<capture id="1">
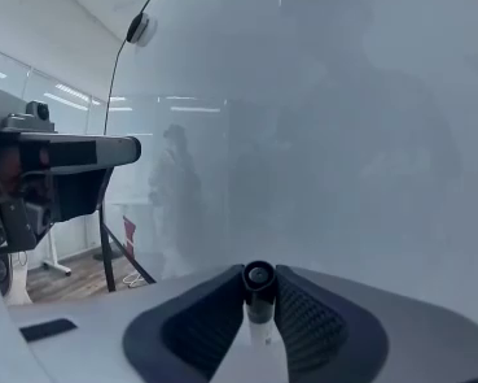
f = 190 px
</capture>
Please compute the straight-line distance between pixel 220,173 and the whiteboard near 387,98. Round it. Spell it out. Seven inches.
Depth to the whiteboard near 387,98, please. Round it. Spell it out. Four inches.
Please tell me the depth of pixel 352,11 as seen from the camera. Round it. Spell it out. Four inches.
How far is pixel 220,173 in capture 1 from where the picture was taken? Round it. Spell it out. Eight inches.
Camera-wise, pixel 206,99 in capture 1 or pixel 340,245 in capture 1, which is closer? Pixel 340,245 in capture 1.
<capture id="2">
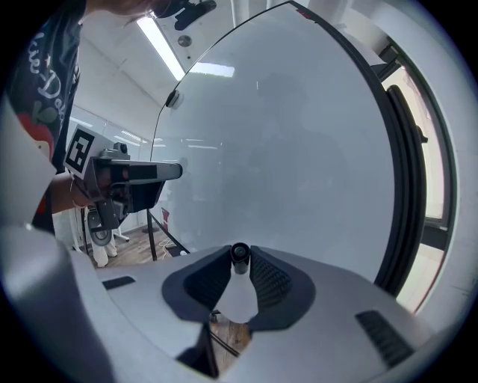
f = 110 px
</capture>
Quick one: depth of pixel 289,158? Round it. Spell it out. Five inches.
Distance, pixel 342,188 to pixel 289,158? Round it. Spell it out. Three inches.
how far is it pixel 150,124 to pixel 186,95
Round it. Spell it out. One hundred thirty-four inches.
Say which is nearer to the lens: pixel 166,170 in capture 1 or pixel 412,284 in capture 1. Pixel 412,284 in capture 1.
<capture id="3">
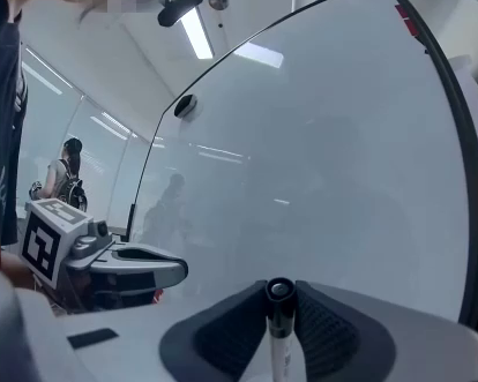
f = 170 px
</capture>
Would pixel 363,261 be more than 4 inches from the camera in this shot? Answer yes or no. Yes.
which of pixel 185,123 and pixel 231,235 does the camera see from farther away Pixel 185,123.
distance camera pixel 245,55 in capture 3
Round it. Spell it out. Eighteen inches.
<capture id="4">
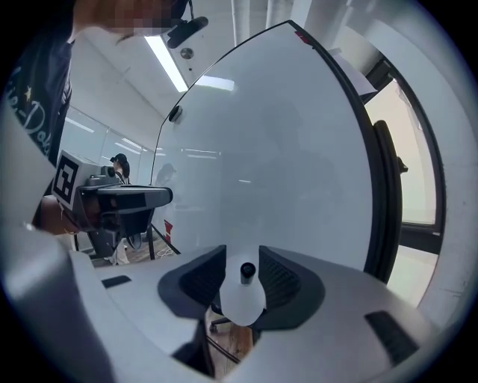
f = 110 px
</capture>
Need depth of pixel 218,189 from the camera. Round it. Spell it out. Ten inches.
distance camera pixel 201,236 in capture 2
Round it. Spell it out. Ten inches.
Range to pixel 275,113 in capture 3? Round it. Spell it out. Eleven inches.
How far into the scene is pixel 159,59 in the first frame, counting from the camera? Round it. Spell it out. Fourteen inches.
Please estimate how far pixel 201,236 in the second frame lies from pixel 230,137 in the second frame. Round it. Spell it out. Nine inches.
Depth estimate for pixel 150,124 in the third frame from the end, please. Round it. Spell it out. Ninety-five inches.
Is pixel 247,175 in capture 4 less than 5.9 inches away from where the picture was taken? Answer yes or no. No.
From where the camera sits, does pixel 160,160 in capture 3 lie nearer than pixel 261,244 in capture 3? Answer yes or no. No.
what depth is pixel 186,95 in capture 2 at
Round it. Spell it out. Fifteen inches.
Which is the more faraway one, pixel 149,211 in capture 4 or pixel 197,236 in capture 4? Pixel 197,236 in capture 4.
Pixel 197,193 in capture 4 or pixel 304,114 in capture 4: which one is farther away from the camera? Pixel 197,193 in capture 4.
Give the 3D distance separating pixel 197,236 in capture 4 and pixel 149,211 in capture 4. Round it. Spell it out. Seven inches.
